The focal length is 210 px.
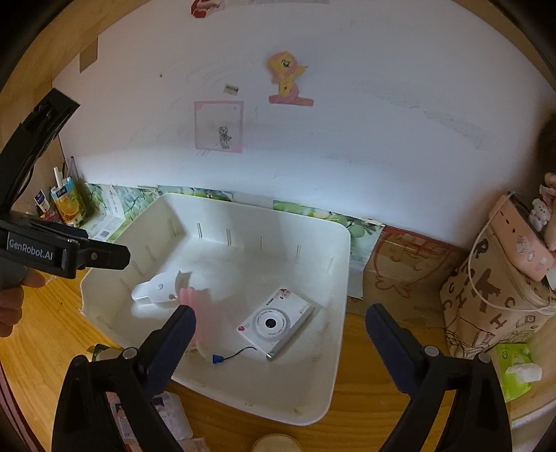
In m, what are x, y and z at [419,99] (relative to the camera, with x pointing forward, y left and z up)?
(0.153, -0.148, 0.157)

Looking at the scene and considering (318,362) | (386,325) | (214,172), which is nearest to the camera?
(386,325)

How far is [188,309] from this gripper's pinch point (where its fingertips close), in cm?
5.8

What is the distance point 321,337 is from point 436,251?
0.221 m

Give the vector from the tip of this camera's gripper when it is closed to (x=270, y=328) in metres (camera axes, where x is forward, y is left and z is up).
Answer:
(0.111, 0.014, -0.061)

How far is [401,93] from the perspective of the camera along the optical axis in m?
0.157

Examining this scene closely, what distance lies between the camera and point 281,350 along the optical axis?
238 millimetres

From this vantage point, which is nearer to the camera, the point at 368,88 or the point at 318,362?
the point at 368,88

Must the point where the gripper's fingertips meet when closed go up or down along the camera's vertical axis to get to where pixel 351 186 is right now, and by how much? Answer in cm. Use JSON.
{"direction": "up", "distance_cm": 11.0}

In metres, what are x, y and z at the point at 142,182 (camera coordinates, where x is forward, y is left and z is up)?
(0.327, 0.258, 0.118)

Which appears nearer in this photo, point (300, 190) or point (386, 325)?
point (386, 325)

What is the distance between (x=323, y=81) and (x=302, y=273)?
26.6 cm

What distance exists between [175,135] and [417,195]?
1.130ft

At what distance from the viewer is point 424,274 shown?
1.019 feet

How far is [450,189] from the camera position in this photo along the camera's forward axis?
20.8 cm

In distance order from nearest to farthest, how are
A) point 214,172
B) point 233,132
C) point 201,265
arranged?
point 233,132 < point 214,172 < point 201,265

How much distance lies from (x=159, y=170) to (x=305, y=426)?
0.421m

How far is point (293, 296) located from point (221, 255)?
146 mm

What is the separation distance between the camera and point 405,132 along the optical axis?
0.610 feet

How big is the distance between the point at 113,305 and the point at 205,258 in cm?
17.5

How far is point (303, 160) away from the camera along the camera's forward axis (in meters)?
0.245

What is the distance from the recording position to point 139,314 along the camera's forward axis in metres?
0.255

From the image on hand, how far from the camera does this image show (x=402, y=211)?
9.92 inches

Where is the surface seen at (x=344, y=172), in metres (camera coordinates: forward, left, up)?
(0.242, -0.076, 0.088)

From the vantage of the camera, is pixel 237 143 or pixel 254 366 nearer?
pixel 254 366

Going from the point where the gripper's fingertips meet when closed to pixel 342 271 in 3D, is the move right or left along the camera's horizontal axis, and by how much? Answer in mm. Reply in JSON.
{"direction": "right", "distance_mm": 70}

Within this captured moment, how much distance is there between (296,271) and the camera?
1.090 ft
